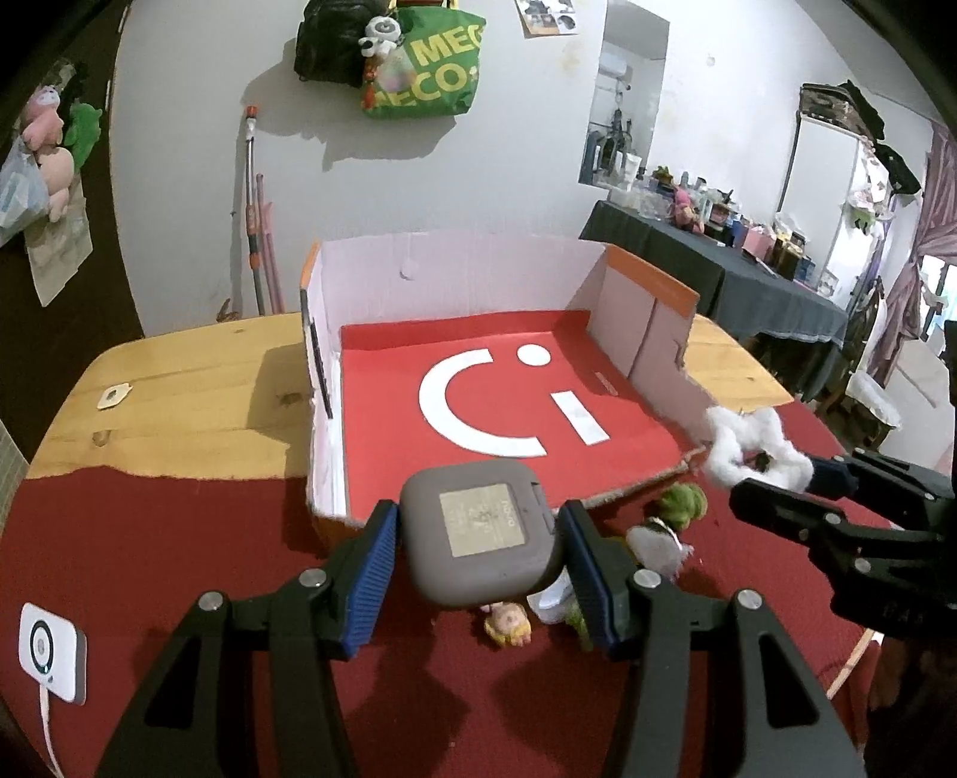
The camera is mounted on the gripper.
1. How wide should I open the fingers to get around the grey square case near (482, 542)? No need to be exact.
approx. 5cm
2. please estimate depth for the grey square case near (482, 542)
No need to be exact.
approx. 10cm
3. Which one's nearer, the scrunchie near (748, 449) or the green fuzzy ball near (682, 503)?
the scrunchie
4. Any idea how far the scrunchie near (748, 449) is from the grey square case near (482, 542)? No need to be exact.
approx. 13cm
